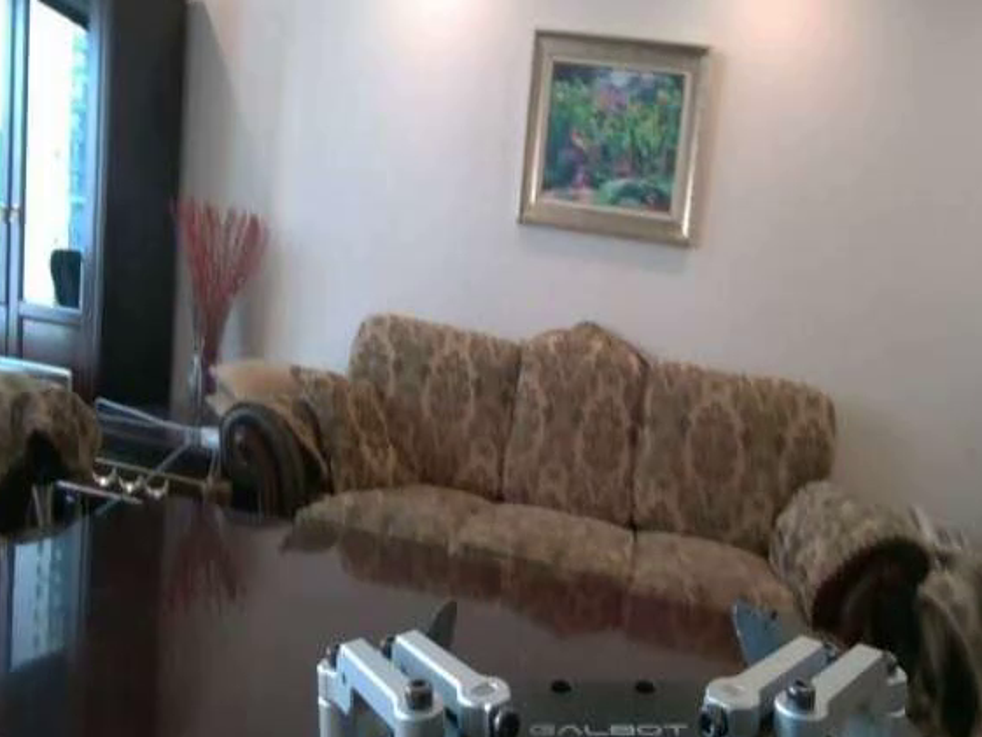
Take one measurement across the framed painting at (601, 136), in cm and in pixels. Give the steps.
True size ~ 77.5 cm
Edge pixels: (528, 129), (699, 146)
Apparent size = sqrt((699 - 528)**2 + (146 - 129)**2) = 172 px
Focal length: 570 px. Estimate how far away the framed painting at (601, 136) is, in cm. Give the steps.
Distance = focal length * true size / apparent size = 570 * 77.5 / 172 = 256.8 cm
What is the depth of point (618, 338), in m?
2.566
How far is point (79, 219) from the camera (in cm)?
255.0
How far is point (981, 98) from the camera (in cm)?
235.0
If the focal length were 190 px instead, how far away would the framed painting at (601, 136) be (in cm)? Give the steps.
Distance = focal length * true size / apparent size = 190 * 77.5 / 172 = 85.6 cm
